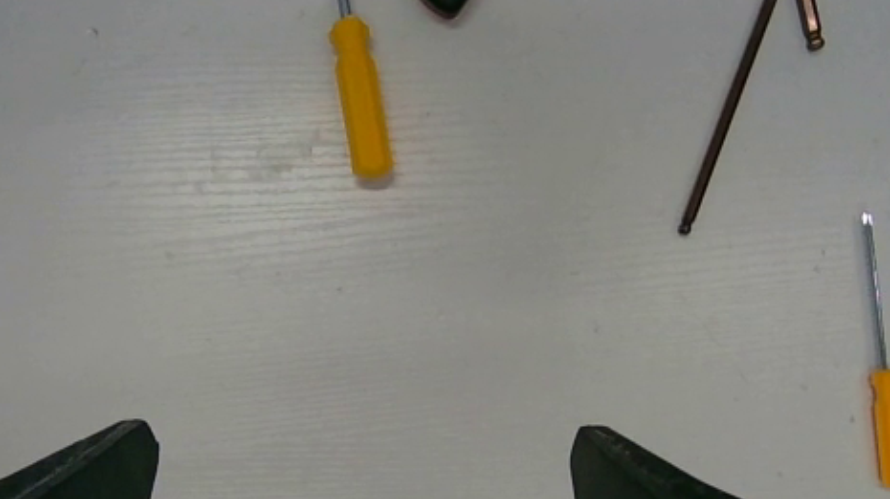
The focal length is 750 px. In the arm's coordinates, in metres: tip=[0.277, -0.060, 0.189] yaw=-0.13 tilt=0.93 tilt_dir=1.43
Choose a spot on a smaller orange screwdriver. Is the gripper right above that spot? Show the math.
Smaller orange screwdriver: pixel (887, 404)
Where the gripper would land: (371, 412)
Error right in the image: about 0.220 m
Error up in the image: about 0.004 m
Image right, in the arm's axes = (cos(yaw), sin(yaw)) = (cos(-0.13), sin(-0.13)) = (0.992, -0.130)
Image up, in the arm's axes = (-sin(yaw), cos(yaw)) = (0.130, 0.992)
Move = error right * image right + error up * image up = 0.220 * (0.992, -0.130) + 0.004 * (0.130, 0.992) = (0.219, -0.025) m
Target = tip + move = (0.277, -0.060) + (0.219, -0.025) = (0.496, -0.085) m
Length of the move = sqrt(0.219^2 + (-0.025)^2) = 0.220 m
Lined up (within 0.02 m)? 0.220 >= 0.02, so no
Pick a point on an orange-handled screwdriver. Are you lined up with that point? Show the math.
Orange-handled screwdriver: pixel (351, 35)
Where the gripper would land: (371, 412)
Error right in the image: about -0.009 m
Error up in the image: about 0.159 m
Image right, in the arm's axes = (cos(yaw), sin(yaw)) = (cos(-0.13), sin(-0.13)) = (0.992, -0.130)
Image up, in the arm's axes = (-sin(yaw), cos(yaw)) = (0.130, 0.992)
Move = error right * image right + error up * image up = -0.009 * (0.992, -0.130) + 0.159 * (0.130, 0.992) = (0.012, 0.159) m
Target = tip + move = (0.277, -0.060) + (0.012, 0.159) = (0.289, 0.099) m
Length of the move = sqrt(0.012^2 + 0.159^2) = 0.159 m
Lined up (within 0.02 m)? 0.159 >= 0.02, so no
